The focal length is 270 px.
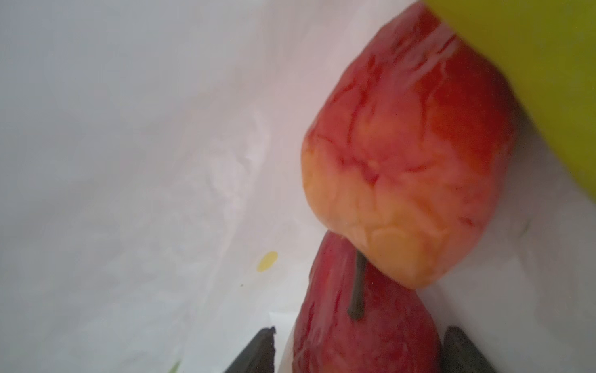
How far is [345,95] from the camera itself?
68mm

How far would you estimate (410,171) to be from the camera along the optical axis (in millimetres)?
58

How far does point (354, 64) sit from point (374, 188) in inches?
1.26

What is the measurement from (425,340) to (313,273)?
0.036 meters

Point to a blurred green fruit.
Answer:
(589,53)

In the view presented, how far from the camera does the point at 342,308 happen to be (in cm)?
7.1

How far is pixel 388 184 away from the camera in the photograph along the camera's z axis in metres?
0.061

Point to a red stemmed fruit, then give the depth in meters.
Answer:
(362,351), 0.068 meters

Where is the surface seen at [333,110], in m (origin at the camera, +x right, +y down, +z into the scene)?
(0.010, -0.019, 0.069)

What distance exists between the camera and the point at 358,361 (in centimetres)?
6.8

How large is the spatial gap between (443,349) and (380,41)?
8.3 centimetres

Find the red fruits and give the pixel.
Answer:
(400, 146)

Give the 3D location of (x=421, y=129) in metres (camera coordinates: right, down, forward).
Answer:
(0.028, -0.012, 0.056)

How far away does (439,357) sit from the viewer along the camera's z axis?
0.248 feet

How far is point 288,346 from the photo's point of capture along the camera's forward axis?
0.090 m

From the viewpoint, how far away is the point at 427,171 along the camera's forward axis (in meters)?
0.057

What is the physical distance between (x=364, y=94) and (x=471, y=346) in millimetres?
70
